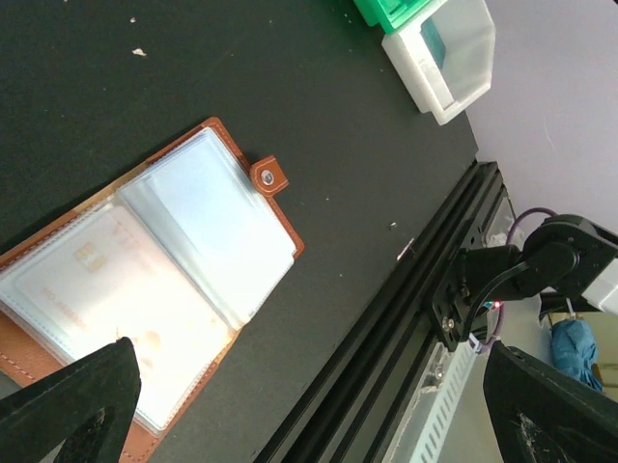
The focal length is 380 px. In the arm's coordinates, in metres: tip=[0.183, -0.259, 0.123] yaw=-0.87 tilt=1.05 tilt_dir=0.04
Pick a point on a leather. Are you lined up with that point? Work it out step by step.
Leather: at (26, 362)
Going straight down, the gripper lands at: (127, 359)
Error right in the image ≈ -0.039 m
Error up in the image ≈ -0.001 m
Image right, in the arm's axes = (cos(yaw), sin(yaw)) = (cos(-0.87), sin(-0.87)) = (0.645, -0.764)
Image up, in the arm's axes = (-sin(yaw), cos(yaw)) = (0.764, 0.645)
Move = error right × image right + error up × image up = -0.039 × (0.645, -0.764) + (-0.001) × (0.764, 0.645) = (-0.026, 0.029) m
Target = tip + move = (0.183, -0.259) + (-0.026, 0.029) = (0.157, -0.230) m
Length of the move = √((-0.026)² + 0.029²) = 0.039 m
Lined up (within 0.02 m)? 0.039 ≥ 0.02, so no
